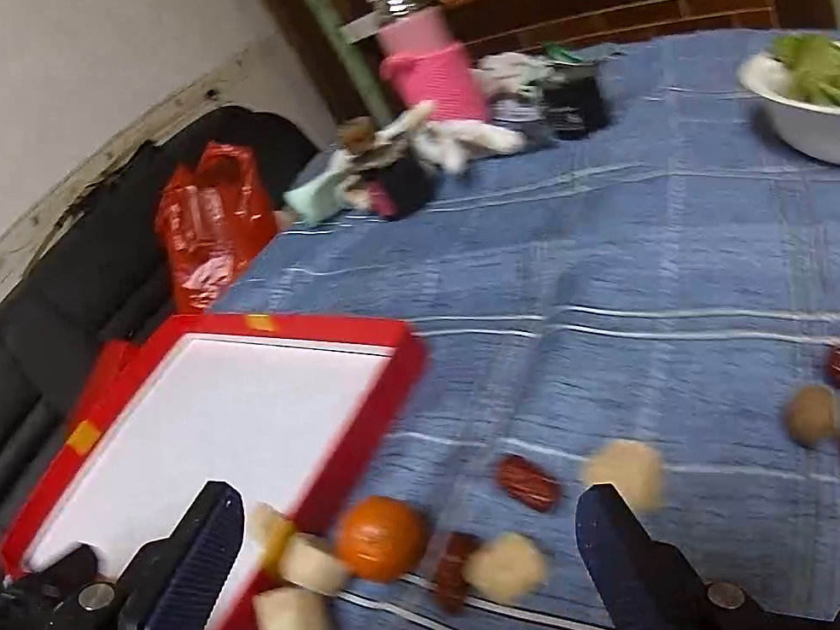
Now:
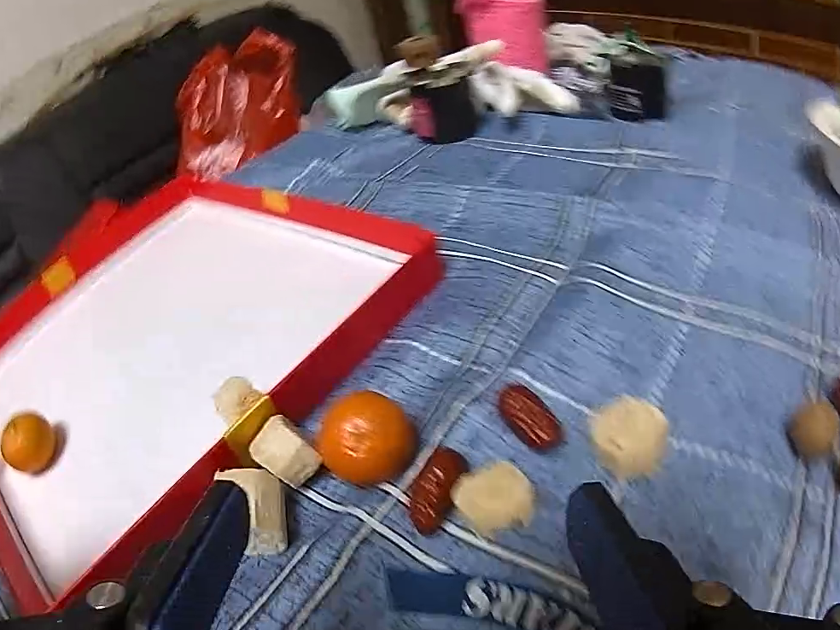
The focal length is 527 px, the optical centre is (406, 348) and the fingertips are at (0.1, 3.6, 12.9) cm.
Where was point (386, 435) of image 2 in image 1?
[399, 531]
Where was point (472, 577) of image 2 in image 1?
out of view
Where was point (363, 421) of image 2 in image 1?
[372, 526]
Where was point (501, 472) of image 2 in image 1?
[511, 543]
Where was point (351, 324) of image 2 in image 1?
[351, 428]
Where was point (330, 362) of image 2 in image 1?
[338, 470]
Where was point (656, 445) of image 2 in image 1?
[655, 480]
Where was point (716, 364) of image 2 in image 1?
[702, 375]
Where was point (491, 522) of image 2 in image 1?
[510, 590]
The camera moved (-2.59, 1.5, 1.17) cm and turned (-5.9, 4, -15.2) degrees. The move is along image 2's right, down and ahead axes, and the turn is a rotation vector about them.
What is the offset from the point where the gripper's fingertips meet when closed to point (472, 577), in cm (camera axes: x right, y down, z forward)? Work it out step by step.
Match in image 1: out of view, so can't triangulate
Depth by eye ~ 16.2 cm
Right of the camera ~ 2.2 cm
Down from the camera ~ 7.6 cm
From the fingertips = (right, down, depth) - fingertips = (2.2, 7.6, 16.2) - (0.1, 3.6, 12.9) = (2.1, 4.0, 3.3) cm
Is that point where the fingertips would close? no
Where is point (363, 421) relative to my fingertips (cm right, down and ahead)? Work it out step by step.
Match in image 1: (372, 526)
Lens distortion: small
Corrected for the turn = (372, 526) rotated by (5.9, -4, 15.2) degrees = (299, 450)
Disparity in x = 299 - 363 = -64 px
Pixels from centre = 299 - 406 = -107 px
Depth = (focal length * move right - pixels from centre * move ahead) / disparity = (527 * (-2.59) - (-107) * 1.17) / (-64) = (-1364.93 - (-125.19)) / (-64) = -1239.74 / (-64) = 19.4 cm
Right of the camera = (x - centre x) * depth / focal length = (363 - 406) * 19.4 / 527 = -1.6 cm
Down from the camera = (y - centre y) * depth / focal length = (421 - 348) * 19.4 / 527 = 2.7 cm
From the fingertips = (right, down, depth) - fingertips = (-1.6, 2.7, 19.4) - (0.1, 3.6, 12.9) = (-1.7, -0.9, 6.5) cm
Is that point where the fingertips would close? no
